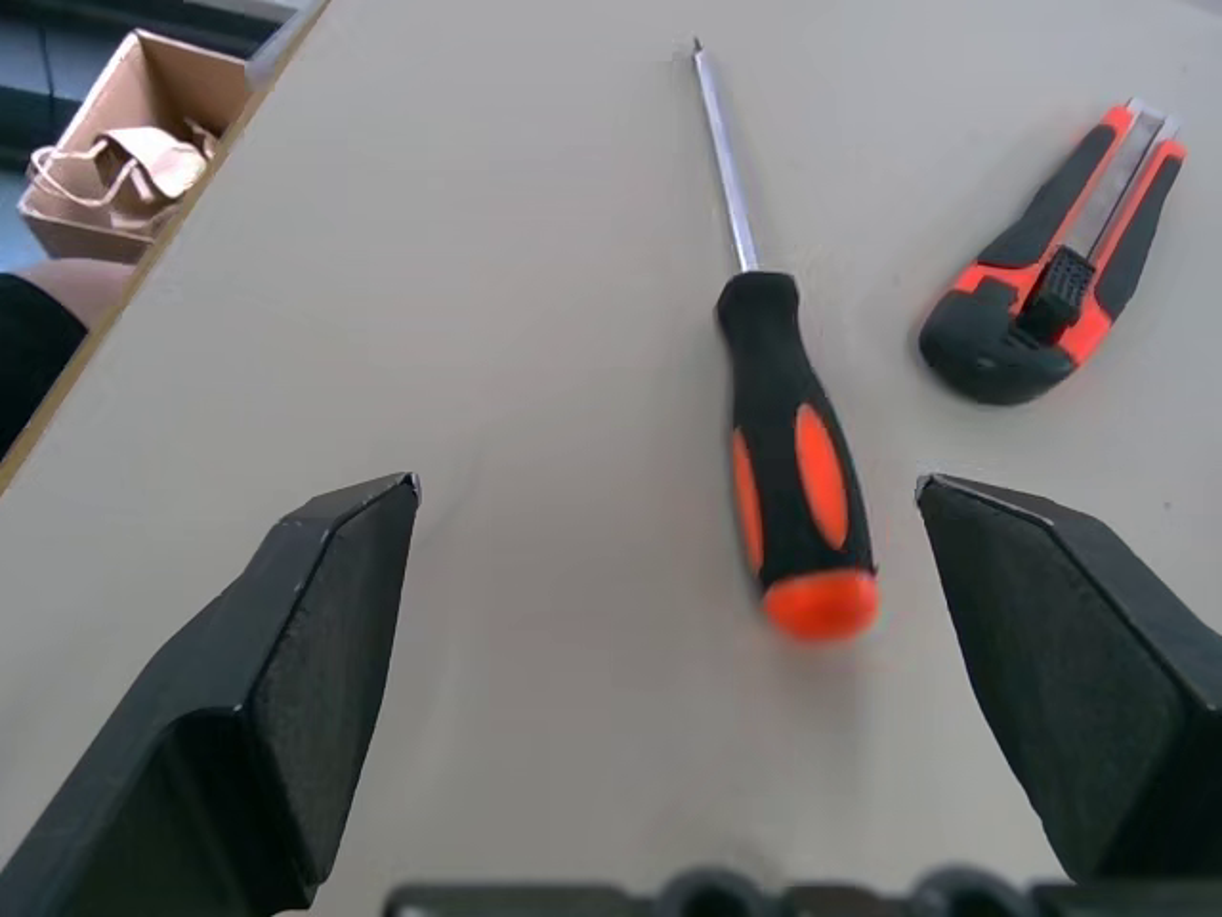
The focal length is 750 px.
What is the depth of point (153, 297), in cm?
16.2
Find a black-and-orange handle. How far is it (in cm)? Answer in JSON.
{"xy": [795, 478], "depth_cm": 14.9}
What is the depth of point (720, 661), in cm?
14.5
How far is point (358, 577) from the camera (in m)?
0.08
